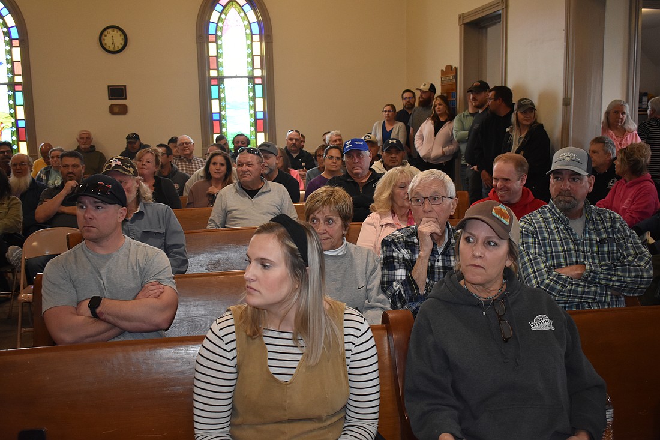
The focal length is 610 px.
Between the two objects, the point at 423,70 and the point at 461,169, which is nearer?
the point at 461,169

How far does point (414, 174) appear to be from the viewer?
12.3 ft

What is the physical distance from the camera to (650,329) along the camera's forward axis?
87.9 inches

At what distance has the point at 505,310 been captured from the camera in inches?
77.1

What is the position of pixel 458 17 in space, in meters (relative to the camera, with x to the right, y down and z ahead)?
(1.77, -2.79, 8.42)

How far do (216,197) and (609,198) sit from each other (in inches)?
125

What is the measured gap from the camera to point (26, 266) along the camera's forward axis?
4609 millimetres

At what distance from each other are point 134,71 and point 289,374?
10057 mm

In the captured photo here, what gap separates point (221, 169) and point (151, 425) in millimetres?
3968

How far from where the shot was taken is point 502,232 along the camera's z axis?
2.03 m

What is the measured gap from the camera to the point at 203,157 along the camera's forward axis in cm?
1098

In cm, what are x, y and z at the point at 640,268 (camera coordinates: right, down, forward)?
(140, 22, 275)

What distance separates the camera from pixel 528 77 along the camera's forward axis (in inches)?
271

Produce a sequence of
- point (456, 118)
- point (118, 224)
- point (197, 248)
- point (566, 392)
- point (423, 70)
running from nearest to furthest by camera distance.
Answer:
1. point (566, 392)
2. point (118, 224)
3. point (197, 248)
4. point (456, 118)
5. point (423, 70)

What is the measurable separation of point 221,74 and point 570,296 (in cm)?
941

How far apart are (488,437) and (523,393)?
170 millimetres

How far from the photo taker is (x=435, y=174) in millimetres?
3094

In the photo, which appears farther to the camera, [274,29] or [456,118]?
[274,29]

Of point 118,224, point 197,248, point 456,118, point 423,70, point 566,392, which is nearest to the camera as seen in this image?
point 566,392

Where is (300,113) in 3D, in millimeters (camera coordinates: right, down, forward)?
(-541, -1944, 11133)

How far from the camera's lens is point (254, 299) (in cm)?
174

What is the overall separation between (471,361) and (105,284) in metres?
1.49

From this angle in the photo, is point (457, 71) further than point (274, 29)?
No
